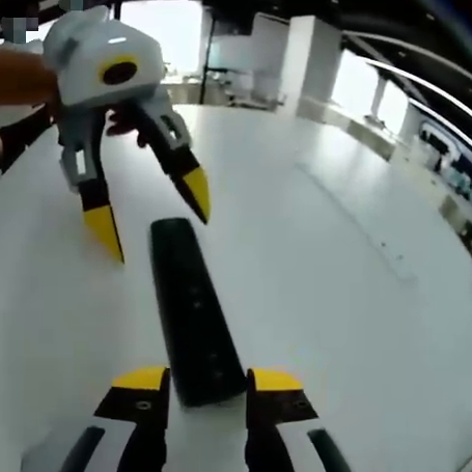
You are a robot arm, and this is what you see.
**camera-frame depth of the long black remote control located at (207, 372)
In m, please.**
approx. 0.114 m

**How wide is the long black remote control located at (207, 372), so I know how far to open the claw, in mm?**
approx. 39 mm

